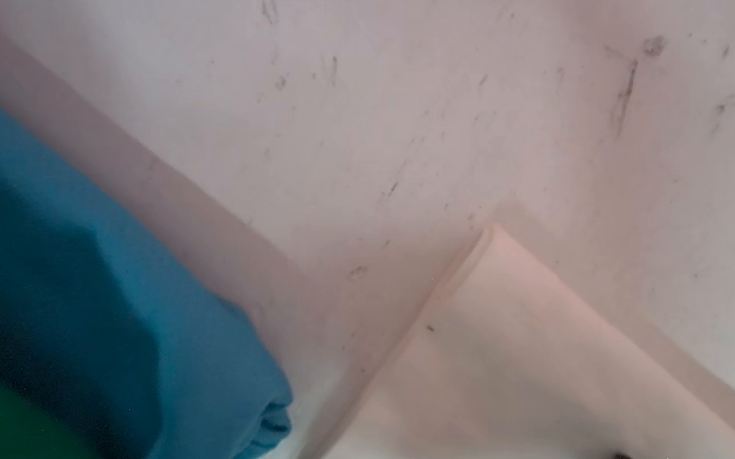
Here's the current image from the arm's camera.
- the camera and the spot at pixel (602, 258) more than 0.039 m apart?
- yes
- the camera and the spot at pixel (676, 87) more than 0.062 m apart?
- yes
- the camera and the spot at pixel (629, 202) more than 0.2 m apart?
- no
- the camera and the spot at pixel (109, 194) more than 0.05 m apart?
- yes
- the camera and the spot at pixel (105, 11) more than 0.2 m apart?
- no
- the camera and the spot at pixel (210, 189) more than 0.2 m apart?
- no
